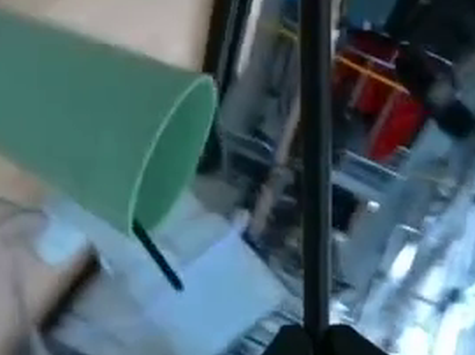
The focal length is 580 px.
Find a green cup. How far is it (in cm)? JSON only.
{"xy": [97, 115], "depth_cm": 23.6}
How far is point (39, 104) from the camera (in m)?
0.240
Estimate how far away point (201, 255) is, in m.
0.426
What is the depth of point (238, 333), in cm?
42.0
